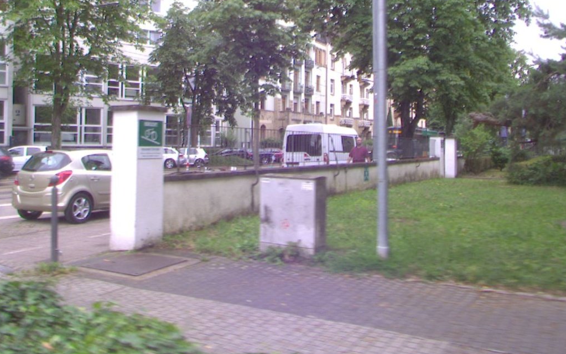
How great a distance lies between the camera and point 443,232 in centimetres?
823

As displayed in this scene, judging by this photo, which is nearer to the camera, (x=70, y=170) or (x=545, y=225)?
(x=545, y=225)

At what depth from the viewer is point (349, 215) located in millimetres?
10149

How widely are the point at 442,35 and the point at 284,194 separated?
26.4m

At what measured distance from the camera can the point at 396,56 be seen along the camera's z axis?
3207cm

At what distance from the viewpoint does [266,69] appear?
60.5ft

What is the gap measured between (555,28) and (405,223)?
40.5 feet

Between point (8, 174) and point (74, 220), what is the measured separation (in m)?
10.6

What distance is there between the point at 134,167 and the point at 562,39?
15.8 m

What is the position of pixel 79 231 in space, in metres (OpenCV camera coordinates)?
(-3.56, 0.91, 9.51)

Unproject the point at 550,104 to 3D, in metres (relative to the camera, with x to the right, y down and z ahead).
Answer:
(8.49, -2.23, 17.43)

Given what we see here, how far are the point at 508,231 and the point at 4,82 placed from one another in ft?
114

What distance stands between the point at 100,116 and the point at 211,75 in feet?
32.3

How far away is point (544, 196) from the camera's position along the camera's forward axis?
574 inches

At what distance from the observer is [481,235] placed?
8.09 metres

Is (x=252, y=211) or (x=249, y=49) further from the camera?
(x=249, y=49)

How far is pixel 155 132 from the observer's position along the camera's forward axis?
24.3 ft

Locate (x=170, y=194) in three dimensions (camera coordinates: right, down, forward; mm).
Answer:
(-1637, 239, 7882)

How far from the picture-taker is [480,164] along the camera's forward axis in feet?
85.9

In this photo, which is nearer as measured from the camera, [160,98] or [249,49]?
[249,49]

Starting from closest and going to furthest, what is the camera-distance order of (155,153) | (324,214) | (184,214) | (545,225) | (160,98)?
(324,214)
(155,153)
(184,214)
(545,225)
(160,98)

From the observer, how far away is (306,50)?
18188mm

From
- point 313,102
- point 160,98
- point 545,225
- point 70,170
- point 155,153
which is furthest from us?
point 313,102
